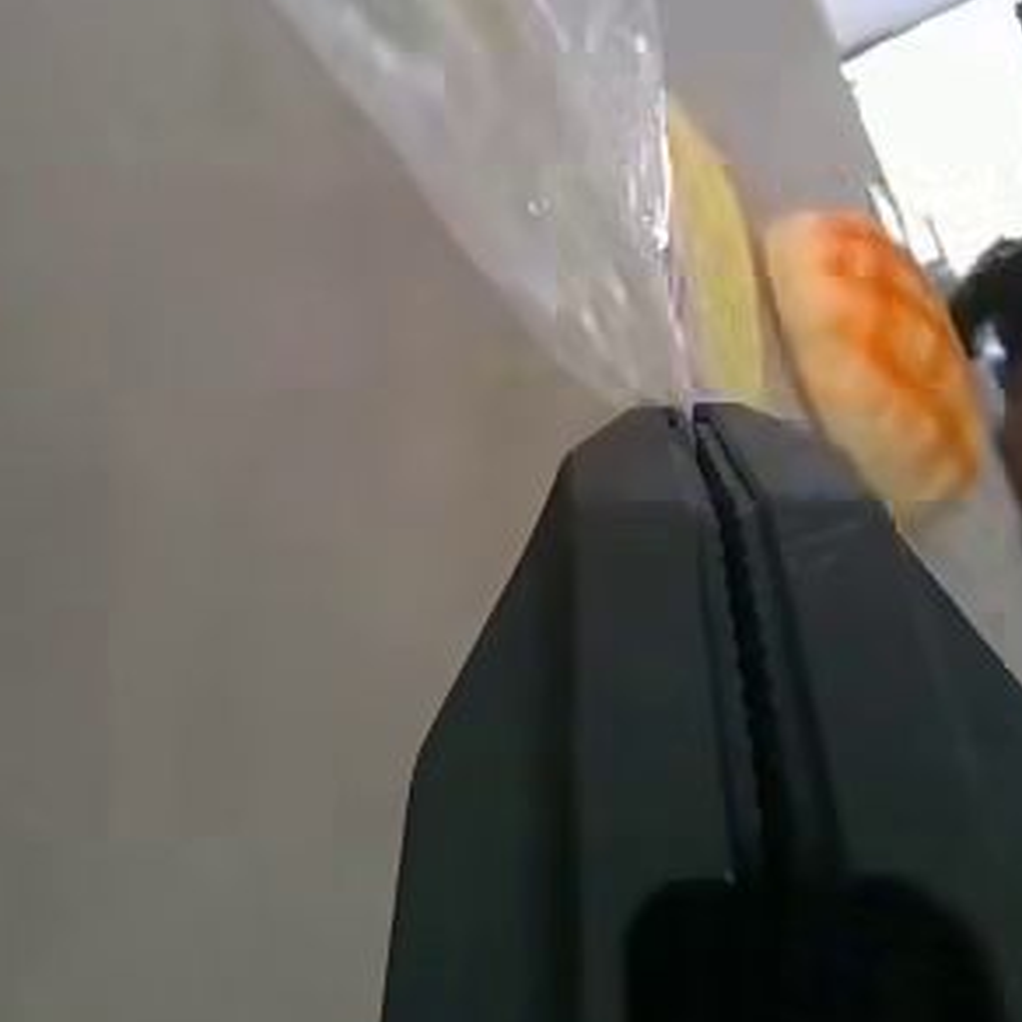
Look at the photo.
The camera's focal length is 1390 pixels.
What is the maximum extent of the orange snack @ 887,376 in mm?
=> Around 81 mm
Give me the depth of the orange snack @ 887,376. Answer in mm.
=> Around 347 mm
